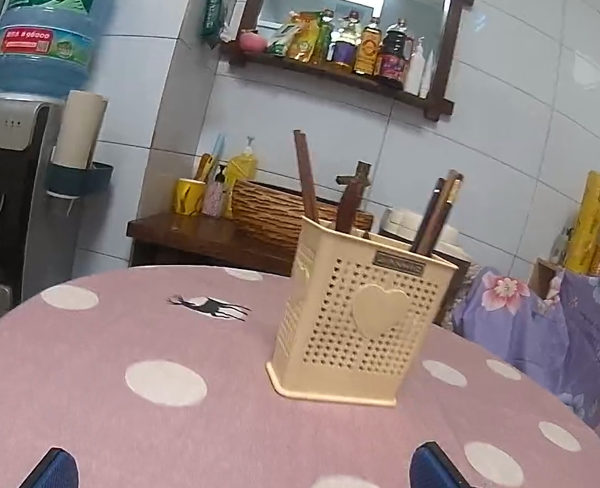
Q: What depth would a depth sensor at the camera report for the surface at (406, 152)?
A: 1.34 metres
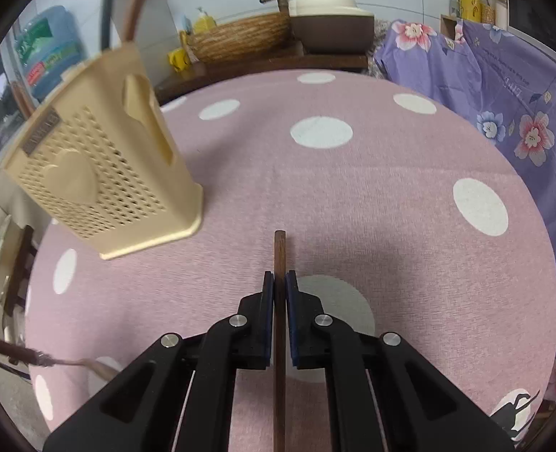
Q: What depth would a depth sensor at the camera report for the surface at (132, 263)?
A: 0.17 metres
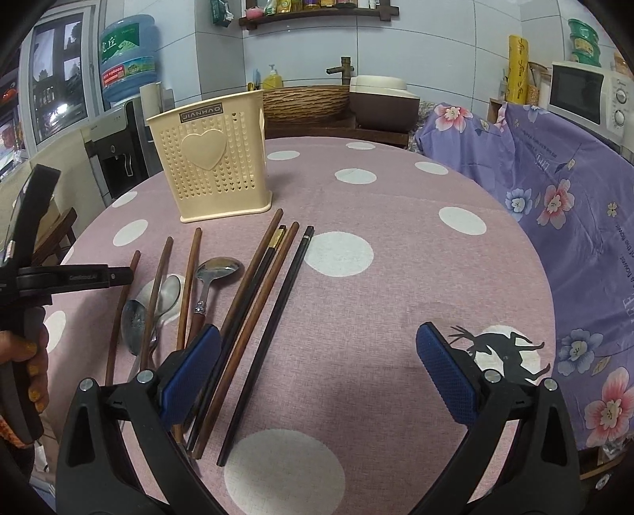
Q: What depth would a depth sensor at the camera report for the surface at (234, 388)?
A: 0.14 metres
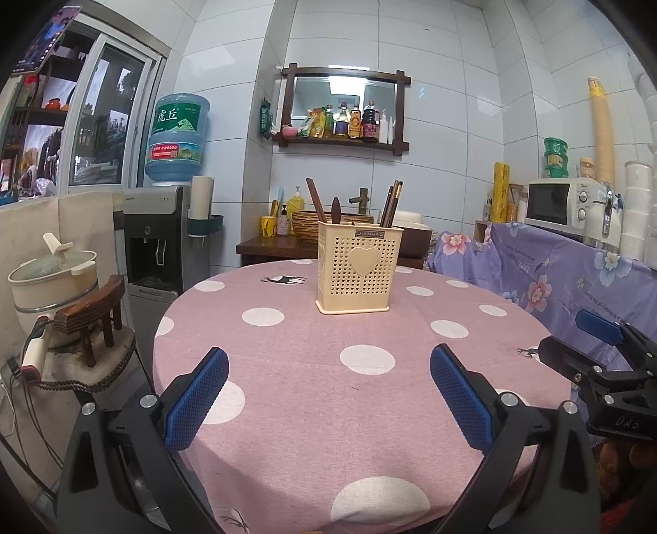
Q: What depth would a depth sensor at the camera report for the surface at (283, 248)?
A: 1.01 metres
